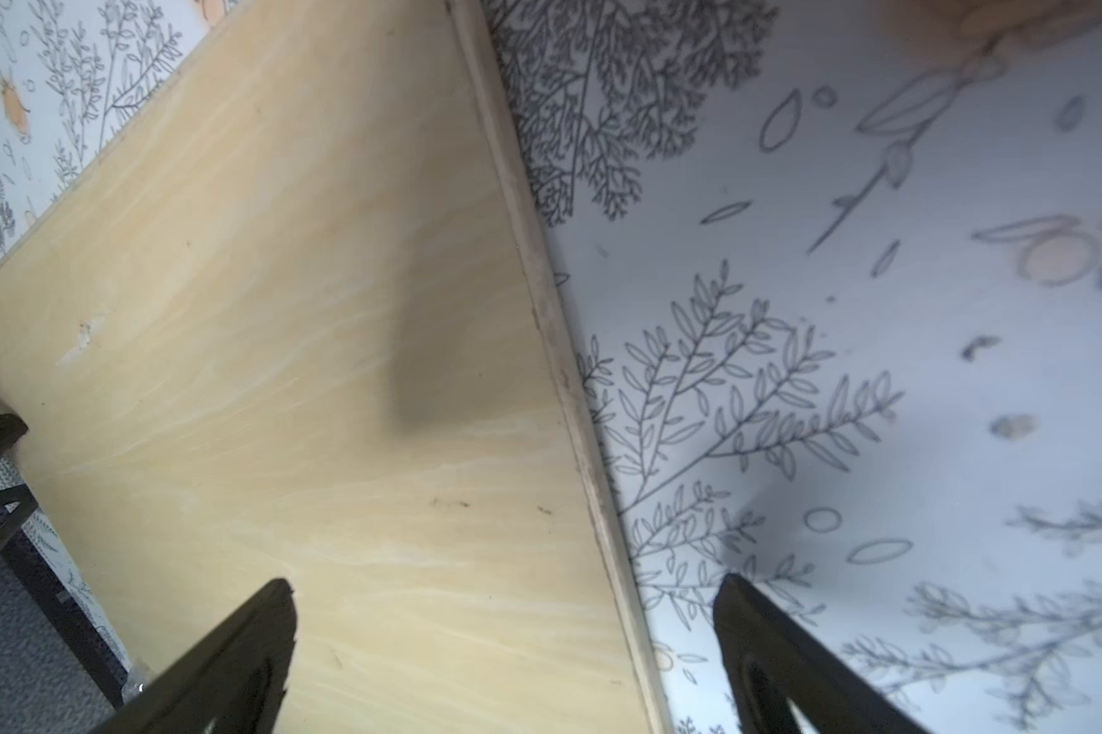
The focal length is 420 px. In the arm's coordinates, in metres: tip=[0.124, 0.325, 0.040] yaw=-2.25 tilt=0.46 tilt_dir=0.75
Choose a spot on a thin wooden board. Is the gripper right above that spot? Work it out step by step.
Thin wooden board: at (253, 335)
Where the gripper would land: (550, 511)
Gap right in the picture ≈ -0.110 m
Gap up in the picture ≈ 0.032 m
Picture right, in the arm's axes = (cos(yaw), sin(yaw)) = (cos(-2.25), sin(-2.25)) = (-0.628, -0.778)
Picture up, in the arm's axes = (-sin(yaw), cos(yaw)) = (0.778, -0.628)
Move = gap right × picture right + gap up × picture up = -0.110 × (-0.628, -0.778) + 0.032 × (0.778, -0.628) = (0.094, 0.065) m
Goal = tip + move = (0.124, 0.325) + (0.094, 0.065) = (0.218, 0.390) m
Length of the move = √(0.094² + 0.065²) = 0.114 m
Lined up (within 0.02 m)? 0.114 ≥ 0.02, so no
